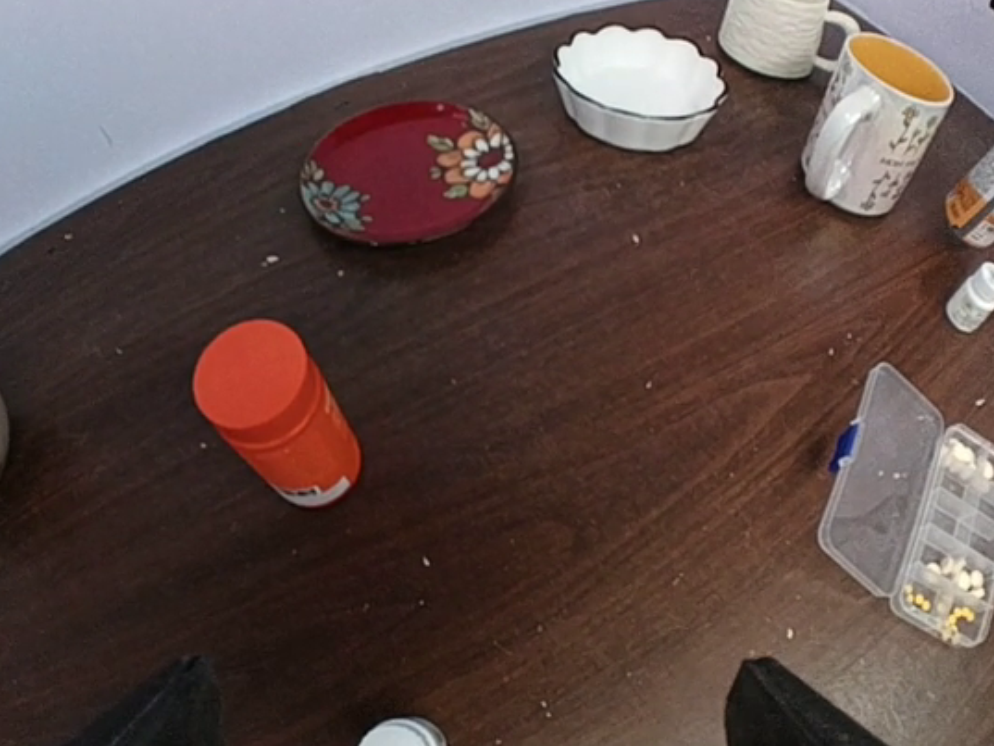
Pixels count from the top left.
Prompt: open gripper how much for the orange-labelled bottle seen at [261, 393]? Use a full sentence.
Response: A gripper closing on the orange-labelled bottle seen at [261, 393] needs an opening of about 49 mm.

Prompt: Is the orange-labelled bottle seen at [261, 393] nearer to the camera than the cream mug seen at [887, 100], or the other way round? Use a full sentence.
Response: In this photo, of the cream mug seen at [887, 100] and the orange-labelled bottle seen at [261, 393], the one closer to the camera is the orange-labelled bottle.

